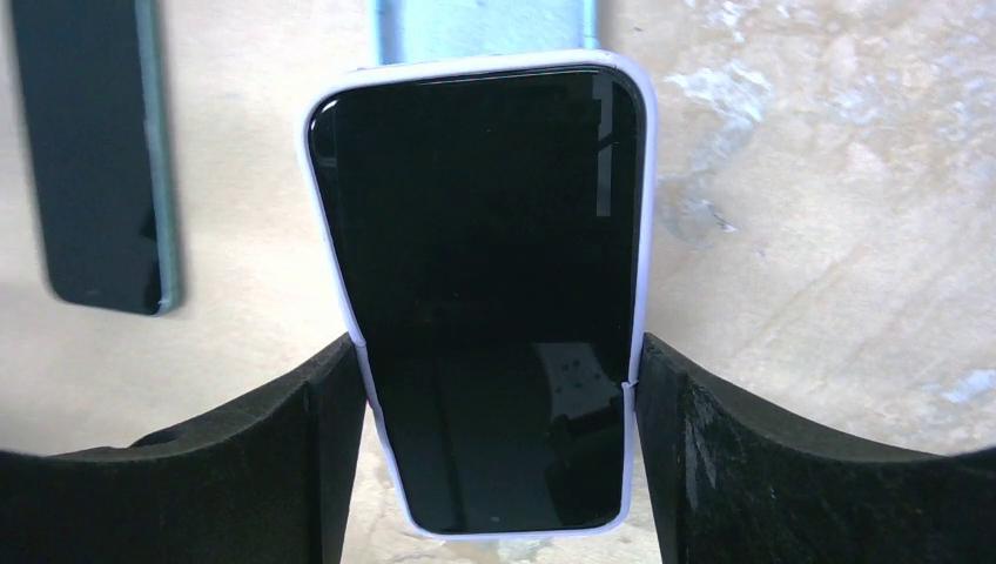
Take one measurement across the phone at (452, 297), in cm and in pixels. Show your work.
True span ≈ 7.3 cm
Edges: (339, 302), (646, 290)
Span in the image = sqrt((646 - 339)^2 + (302 - 290)^2) = 307 px
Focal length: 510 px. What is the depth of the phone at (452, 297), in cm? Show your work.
Depth = focal length * true span / span in the image = 510 * 7.3 / 307 = 12.1 cm
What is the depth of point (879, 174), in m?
0.158
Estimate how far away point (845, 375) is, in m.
0.175
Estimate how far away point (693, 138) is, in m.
0.168
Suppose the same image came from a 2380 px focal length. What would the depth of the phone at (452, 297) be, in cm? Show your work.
Depth = focal length * true span / span in the image = 2380 * 7.3 / 307 = 56.6 cm
